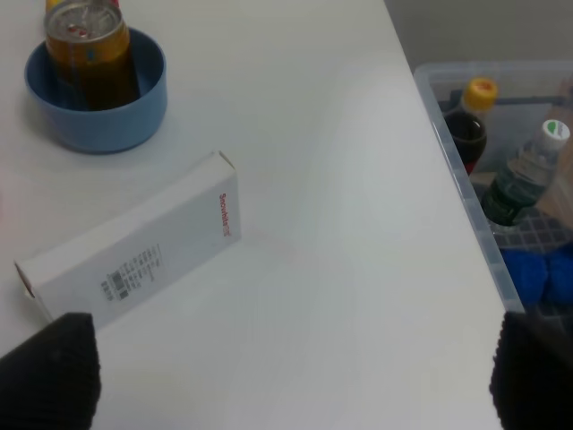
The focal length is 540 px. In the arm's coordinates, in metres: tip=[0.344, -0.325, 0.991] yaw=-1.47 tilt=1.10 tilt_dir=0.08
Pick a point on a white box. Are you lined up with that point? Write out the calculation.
White box: at (135, 252)
Going straight down, the gripper lands: below the image
Error right in the image ≈ -0.089 m
Error up in the image ≈ 0.164 m
Image right, in the arm's axes = (cos(yaw), sin(yaw)) = (cos(-1.47), sin(-1.47)) = (0.101, -0.995)
Image up, in the arm's axes = (-sin(yaw), cos(yaw)) = (0.995, 0.101)
Move = error right × image right + error up × image up = -0.089 × (0.101, -0.995) + 0.164 × (0.995, 0.101) = (0.154, 0.105) m
Goal = tip + move = (0.344, -0.325) + (0.154, 0.105) = (0.498, -0.220) m
Distance to move = √(0.154² + 0.105²) = 0.186 m
Lined up (within 0.02 m)? 0.186 ≥ 0.02, so no
